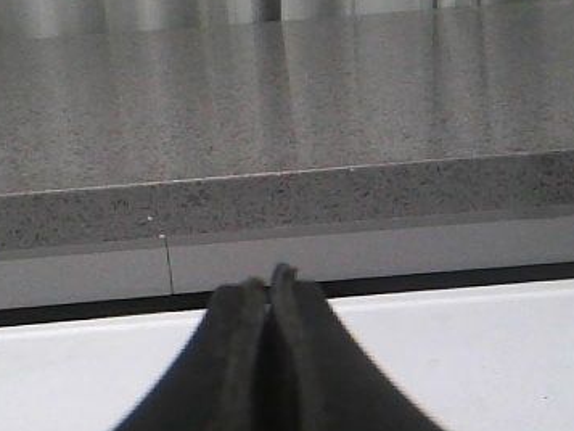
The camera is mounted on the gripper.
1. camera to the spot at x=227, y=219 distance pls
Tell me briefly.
Roughly 52.4 cm.
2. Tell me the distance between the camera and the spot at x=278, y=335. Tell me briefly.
10.7 cm from the camera.
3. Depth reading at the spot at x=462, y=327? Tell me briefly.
Estimated at 51.1 cm.
